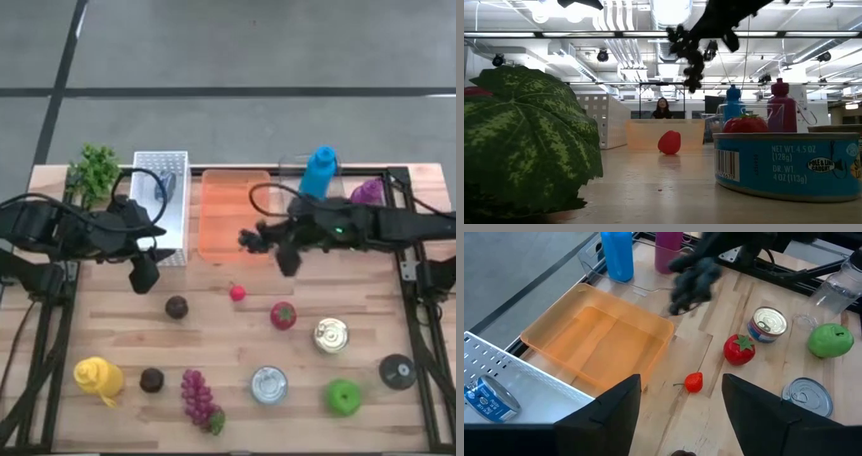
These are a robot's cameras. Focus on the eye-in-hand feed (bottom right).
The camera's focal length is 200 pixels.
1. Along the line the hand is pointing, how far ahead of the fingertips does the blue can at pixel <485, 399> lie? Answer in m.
about 0.16 meters
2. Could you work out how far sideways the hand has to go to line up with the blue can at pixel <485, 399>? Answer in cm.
28 centimeters to the left
